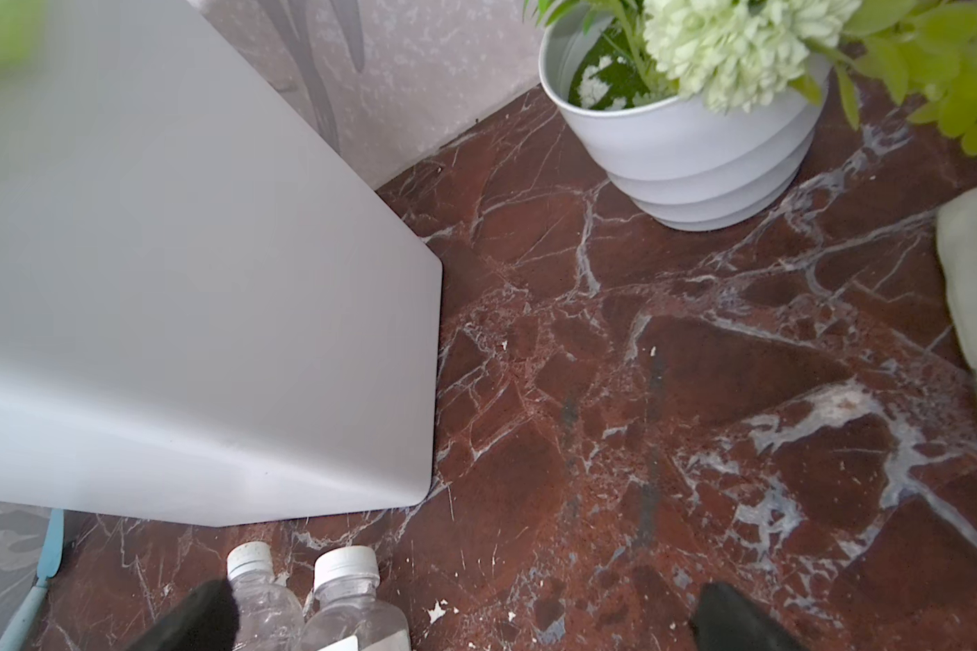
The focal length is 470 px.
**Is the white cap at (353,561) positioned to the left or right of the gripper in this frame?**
Left.

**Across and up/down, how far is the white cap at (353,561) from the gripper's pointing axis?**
The gripper should go 63 millimeters to the left and 163 millimeters down.

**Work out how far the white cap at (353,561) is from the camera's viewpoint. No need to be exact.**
Somewhere near 294 millimeters.

